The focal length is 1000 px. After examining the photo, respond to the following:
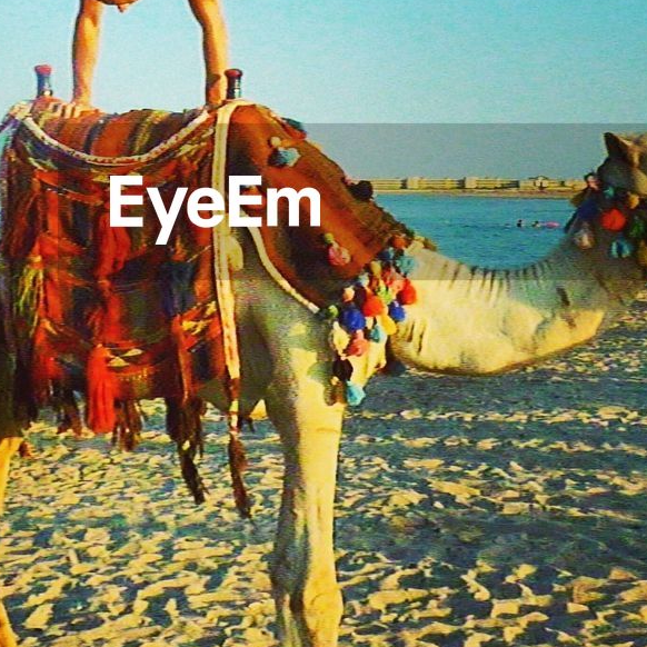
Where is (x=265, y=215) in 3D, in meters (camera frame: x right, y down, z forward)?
(-0.22, -0.40, 3.64)

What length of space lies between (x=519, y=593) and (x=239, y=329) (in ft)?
10.1

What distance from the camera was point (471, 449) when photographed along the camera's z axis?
10.2 m

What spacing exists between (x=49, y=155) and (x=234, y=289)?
934 millimetres

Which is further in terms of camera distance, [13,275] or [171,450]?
[171,450]

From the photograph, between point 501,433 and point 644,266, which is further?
point 501,433

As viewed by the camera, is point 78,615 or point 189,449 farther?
point 78,615

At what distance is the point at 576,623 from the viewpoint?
5607 mm

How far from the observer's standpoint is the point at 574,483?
28.5 ft

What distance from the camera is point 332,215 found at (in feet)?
11.9

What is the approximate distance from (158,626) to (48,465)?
15.8 feet

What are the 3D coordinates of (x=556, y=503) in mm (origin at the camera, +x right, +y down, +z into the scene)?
(1779, 1352, 8065)

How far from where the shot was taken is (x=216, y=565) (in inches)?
265

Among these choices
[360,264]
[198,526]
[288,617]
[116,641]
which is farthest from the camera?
[198,526]

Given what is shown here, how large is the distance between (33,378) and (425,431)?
7.61m

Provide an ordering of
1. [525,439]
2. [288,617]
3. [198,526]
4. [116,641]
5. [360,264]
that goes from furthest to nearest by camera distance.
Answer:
1. [525,439]
2. [198,526]
3. [116,641]
4. [288,617]
5. [360,264]

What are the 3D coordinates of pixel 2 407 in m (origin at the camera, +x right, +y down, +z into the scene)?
(-1.46, 0.38, 4.58)

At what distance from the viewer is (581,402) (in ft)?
40.9

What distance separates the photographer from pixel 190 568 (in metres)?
6.67

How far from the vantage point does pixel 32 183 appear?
3.89 m

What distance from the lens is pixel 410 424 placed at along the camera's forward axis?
1163cm

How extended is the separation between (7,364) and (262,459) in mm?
5573

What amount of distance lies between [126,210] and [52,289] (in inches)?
17.5
